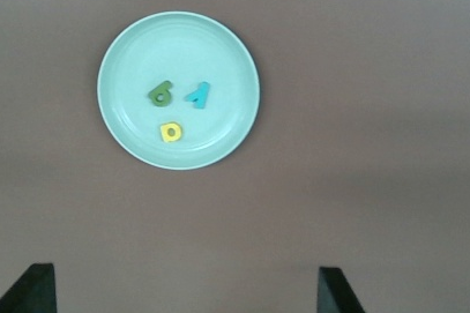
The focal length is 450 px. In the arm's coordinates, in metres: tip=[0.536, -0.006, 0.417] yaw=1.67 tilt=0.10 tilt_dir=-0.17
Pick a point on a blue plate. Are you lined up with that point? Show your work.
Blue plate: at (185, 123)
Where the gripper would land: (217, 91)
Error right in the image ≈ -0.041 m
Error up in the image ≈ -0.041 m
Image right, in the arm's axes = (cos(yaw), sin(yaw)) = (cos(1.67), sin(1.67)) = (-0.099, 0.995)
Image up, in the arm's axes = (-sin(yaw), cos(yaw)) = (-0.995, -0.099)
Move = error right × image right + error up × image up = -0.041 × (-0.099, 0.995) + (-0.041) × (-0.995, -0.099) = (0.045, -0.037) m
New position = tip + move = (0.536, -0.006) + (0.045, -0.037) = (0.581, -0.043) m
Distance to move = √(0.045² + (-0.037)²) = 0.058 m
Lined up (within 0.02 m)? 0.058 ≥ 0.02, so no
